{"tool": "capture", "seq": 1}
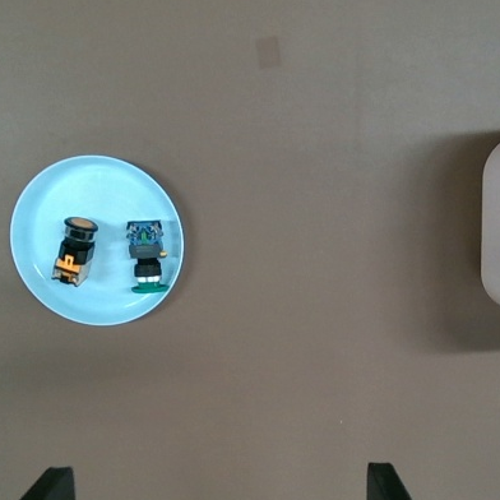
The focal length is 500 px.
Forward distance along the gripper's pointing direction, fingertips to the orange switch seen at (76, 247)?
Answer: Approximately 35.7cm.
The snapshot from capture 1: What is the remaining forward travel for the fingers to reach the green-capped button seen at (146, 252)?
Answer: 36.7cm.
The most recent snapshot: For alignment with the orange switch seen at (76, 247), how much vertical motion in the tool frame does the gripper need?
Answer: 7.2cm up relative to the gripper axis.
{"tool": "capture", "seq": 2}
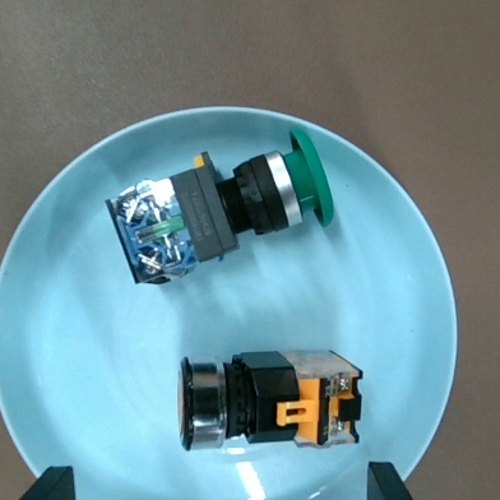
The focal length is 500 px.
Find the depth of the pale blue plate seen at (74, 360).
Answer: Estimated at 20.9cm.
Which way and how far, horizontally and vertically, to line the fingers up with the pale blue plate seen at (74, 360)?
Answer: That's 6.6cm to the left and 2.7cm up.
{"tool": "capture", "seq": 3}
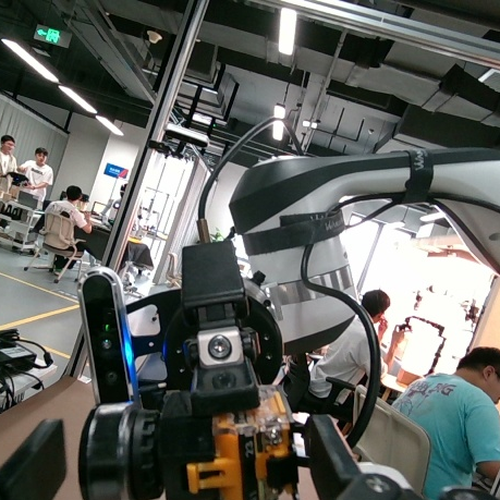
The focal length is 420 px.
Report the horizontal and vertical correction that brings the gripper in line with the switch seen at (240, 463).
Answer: Shift 1.9cm to the right and 0.4cm down.
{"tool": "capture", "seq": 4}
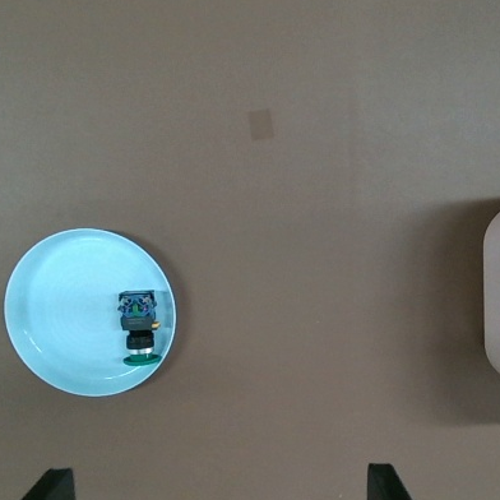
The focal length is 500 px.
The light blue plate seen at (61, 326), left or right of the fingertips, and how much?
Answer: Maybe 20.6cm to the left.
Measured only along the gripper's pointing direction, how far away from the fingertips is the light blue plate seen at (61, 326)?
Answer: Estimated 38.6cm.
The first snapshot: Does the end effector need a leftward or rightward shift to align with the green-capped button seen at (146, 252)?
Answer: From what I can see, left.
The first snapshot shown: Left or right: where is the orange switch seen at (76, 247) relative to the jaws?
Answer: Easy: left.
